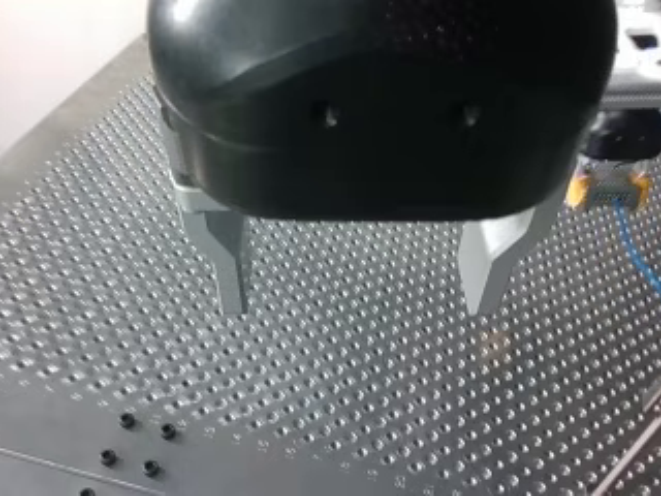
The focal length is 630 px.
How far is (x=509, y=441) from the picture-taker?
0.482 m

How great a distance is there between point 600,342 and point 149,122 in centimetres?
55.1

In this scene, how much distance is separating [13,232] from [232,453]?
305 mm

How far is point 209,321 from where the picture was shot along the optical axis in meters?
0.527

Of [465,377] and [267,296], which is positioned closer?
[465,377]

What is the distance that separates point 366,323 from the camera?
0.555 metres

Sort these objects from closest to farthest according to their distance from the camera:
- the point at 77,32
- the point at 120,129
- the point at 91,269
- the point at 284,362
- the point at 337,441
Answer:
the point at 337,441, the point at 284,362, the point at 91,269, the point at 120,129, the point at 77,32

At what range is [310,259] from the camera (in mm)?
611

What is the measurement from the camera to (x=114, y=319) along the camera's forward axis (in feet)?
1.676

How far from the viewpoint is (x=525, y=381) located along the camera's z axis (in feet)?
1.753

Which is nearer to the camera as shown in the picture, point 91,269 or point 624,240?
point 91,269

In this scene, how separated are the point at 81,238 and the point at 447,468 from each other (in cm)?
38.0

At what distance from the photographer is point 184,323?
1.707 ft

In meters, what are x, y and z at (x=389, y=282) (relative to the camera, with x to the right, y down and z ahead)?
(0.056, 0.033, 0.602)

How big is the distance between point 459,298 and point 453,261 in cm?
5.4

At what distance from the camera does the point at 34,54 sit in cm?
155.4

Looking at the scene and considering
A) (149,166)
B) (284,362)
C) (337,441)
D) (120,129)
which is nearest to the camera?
(337,441)

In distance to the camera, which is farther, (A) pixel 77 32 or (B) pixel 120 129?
(A) pixel 77 32

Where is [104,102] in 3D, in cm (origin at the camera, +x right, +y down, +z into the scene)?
(-28.0, -18.0, 77.7)

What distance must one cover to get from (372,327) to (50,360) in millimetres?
264

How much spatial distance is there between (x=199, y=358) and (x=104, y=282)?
0.119 m

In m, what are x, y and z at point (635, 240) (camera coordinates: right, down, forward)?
(0.346, -0.008, 0.727)

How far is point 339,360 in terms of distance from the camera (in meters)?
0.517
